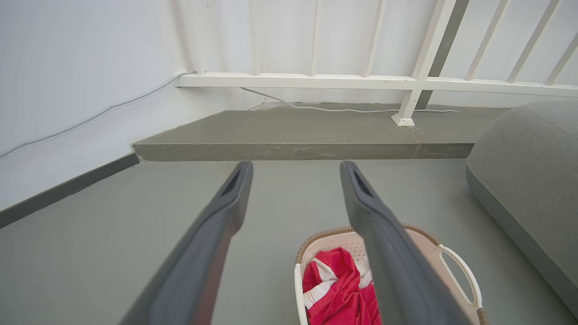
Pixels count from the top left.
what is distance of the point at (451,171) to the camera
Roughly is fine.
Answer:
767mm
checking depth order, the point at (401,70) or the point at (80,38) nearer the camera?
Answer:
the point at (80,38)
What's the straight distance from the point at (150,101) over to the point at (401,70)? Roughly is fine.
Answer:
1015mm
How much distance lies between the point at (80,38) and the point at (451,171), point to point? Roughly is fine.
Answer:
1153mm
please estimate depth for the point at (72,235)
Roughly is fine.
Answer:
531mm
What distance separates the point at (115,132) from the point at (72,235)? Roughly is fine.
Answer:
302mm
